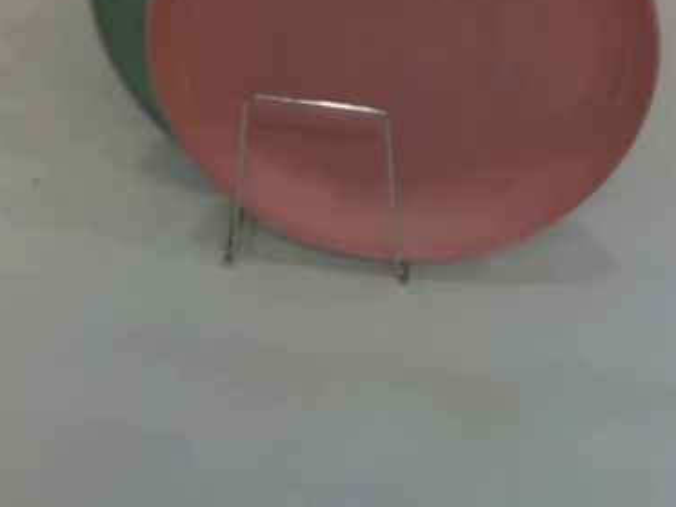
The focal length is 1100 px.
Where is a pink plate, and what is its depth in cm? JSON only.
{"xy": [427, 84], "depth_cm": 51.2}
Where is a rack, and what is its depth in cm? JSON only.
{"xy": [320, 104], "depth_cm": 51.5}
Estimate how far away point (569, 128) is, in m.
0.503
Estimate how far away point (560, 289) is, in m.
0.539
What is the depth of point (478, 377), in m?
0.511
